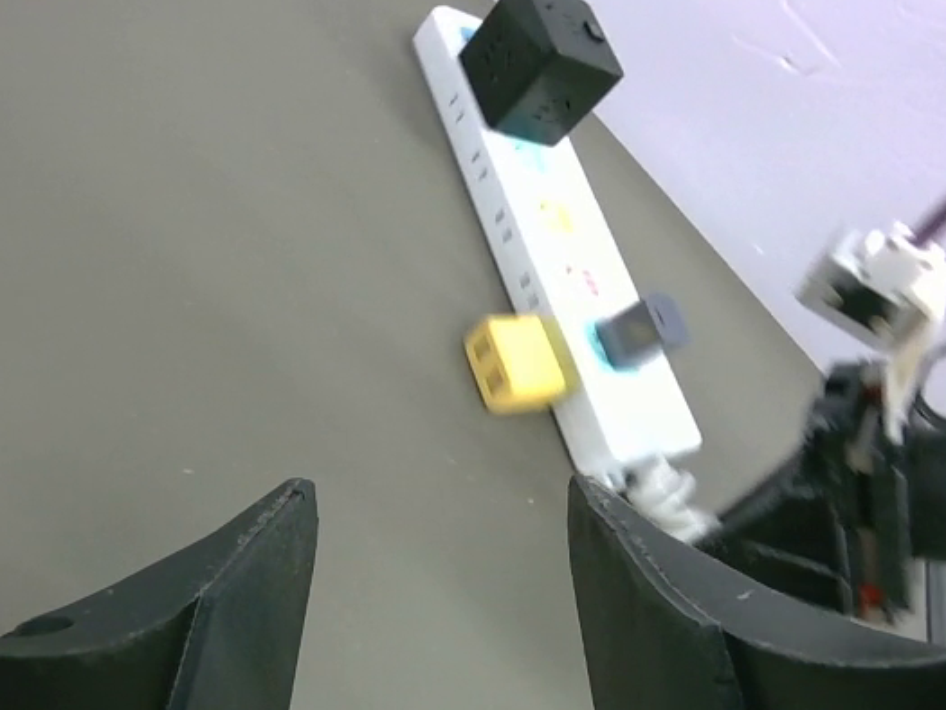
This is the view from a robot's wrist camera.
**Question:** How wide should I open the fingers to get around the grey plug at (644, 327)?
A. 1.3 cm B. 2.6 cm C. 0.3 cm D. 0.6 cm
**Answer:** B.

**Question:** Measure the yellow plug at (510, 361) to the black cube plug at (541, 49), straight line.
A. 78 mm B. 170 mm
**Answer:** B.

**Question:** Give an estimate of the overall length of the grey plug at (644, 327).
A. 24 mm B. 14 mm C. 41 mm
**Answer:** C.

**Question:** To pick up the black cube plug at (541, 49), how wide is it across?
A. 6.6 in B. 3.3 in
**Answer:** B.

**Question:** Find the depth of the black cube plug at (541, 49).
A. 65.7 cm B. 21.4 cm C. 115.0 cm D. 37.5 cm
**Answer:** D.

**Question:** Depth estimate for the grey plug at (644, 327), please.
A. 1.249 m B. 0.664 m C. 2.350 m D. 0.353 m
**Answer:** D.

